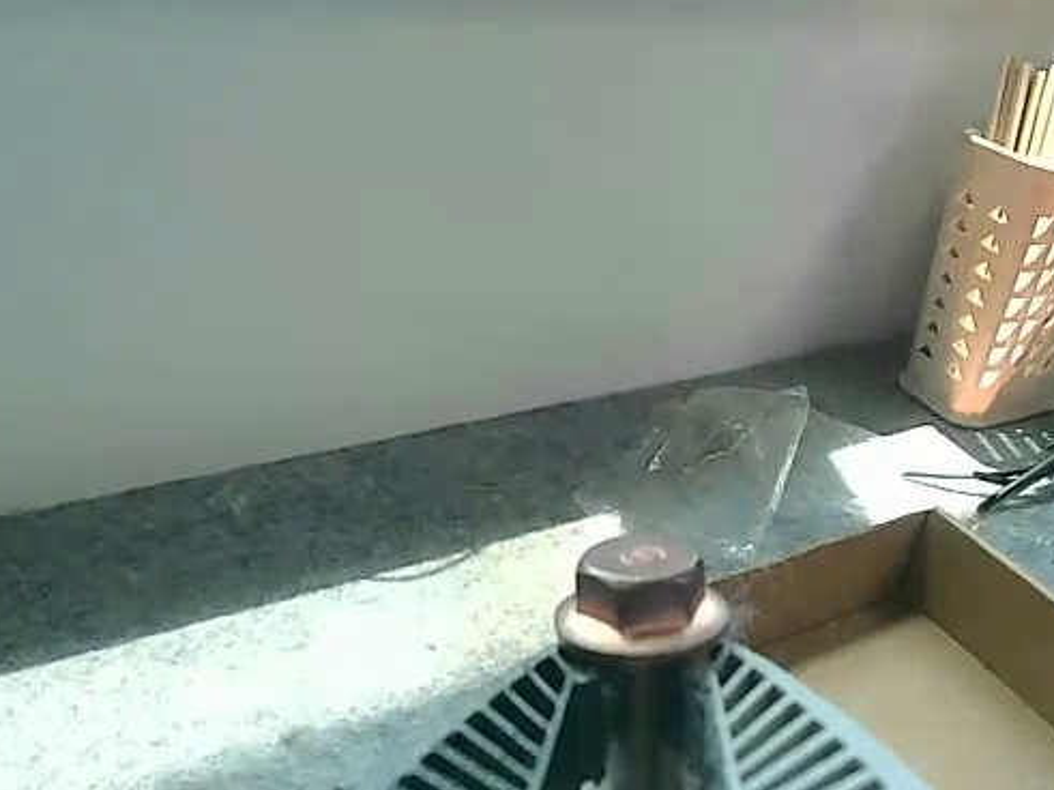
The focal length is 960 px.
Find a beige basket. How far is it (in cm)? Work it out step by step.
Position in the image: (1001, 338)
Endpoints: (989, 426), (1045, 168)
Span in pixels = √((1045 - 989)² + (426 - 168)²) = 264 px
Actual span ≈ 15.4 cm
Depth = focal length × actual span / span in pixels = 960 × 15.4 / 264 = 56.0 cm
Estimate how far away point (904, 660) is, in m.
0.41
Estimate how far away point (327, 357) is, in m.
0.47
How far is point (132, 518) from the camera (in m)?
0.43
